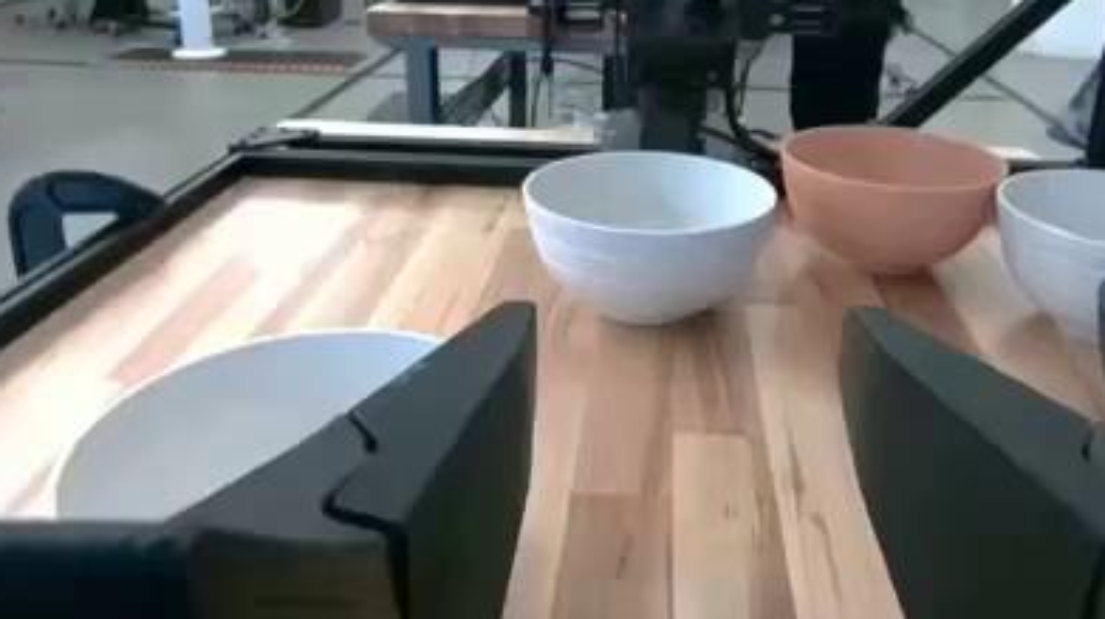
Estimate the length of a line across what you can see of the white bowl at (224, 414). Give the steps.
Real span ≈ 12.9 cm
Edge pixels: (57, 508), (368, 330)
Apparent span = √((368 - 57)² + (508 - 330)²) = 358 px
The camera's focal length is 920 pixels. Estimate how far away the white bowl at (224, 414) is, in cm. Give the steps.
Distance = focal length × real span / apparent span = 920 × 12.9 / 358 = 33.2 cm
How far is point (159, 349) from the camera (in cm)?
49.2
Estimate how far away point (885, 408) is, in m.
0.09
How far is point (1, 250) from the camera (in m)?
2.73
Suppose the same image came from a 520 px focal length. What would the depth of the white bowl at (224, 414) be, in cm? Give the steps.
Distance = focal length × real span / apparent span = 520 × 12.9 / 358 = 18.7 cm
